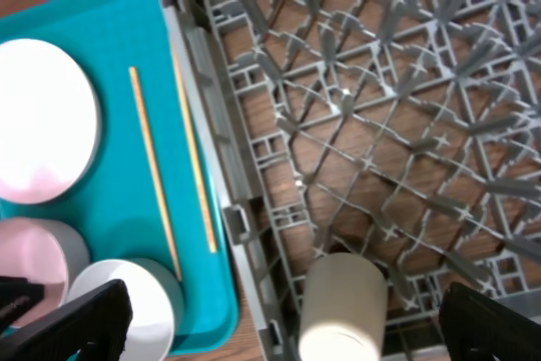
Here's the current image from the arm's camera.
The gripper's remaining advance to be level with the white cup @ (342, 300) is 10.5 centimetres.
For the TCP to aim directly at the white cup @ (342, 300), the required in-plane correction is 4.1 centimetres right and 10.5 centimetres down.
